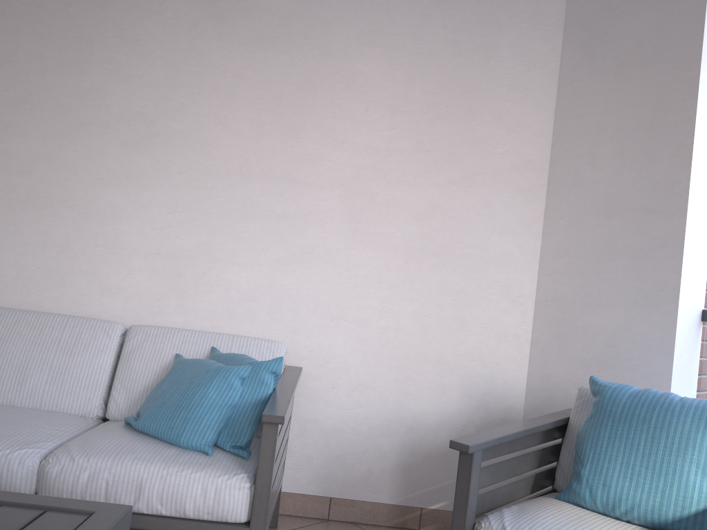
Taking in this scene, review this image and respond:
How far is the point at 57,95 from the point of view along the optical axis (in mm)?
2732

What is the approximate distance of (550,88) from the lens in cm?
279

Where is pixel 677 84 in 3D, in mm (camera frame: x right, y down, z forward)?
(1288, -717, 2432)

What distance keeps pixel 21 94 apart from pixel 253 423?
1.84 m

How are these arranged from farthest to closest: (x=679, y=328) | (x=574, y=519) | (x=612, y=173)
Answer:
(x=612, y=173)
(x=679, y=328)
(x=574, y=519)

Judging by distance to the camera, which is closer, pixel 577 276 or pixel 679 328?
pixel 679 328

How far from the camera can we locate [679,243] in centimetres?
236

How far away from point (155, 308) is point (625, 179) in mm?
2077

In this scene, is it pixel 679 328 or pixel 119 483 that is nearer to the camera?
pixel 119 483

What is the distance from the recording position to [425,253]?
2737mm

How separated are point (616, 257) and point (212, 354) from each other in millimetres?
1685

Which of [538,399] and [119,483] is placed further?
[538,399]

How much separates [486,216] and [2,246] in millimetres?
2147

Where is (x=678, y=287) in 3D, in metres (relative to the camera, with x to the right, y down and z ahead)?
(1.24, 0.09, 2.34)

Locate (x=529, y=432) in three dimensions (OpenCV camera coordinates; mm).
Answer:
(582, 552, 2020)

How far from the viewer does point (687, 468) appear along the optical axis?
1729 mm

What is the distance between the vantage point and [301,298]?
2.72 metres

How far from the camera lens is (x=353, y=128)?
2.76m

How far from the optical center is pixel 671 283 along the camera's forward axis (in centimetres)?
236

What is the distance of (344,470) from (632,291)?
143 cm

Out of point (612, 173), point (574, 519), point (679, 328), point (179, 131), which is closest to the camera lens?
point (574, 519)

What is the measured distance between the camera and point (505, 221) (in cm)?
275

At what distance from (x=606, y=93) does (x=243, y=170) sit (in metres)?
1.61
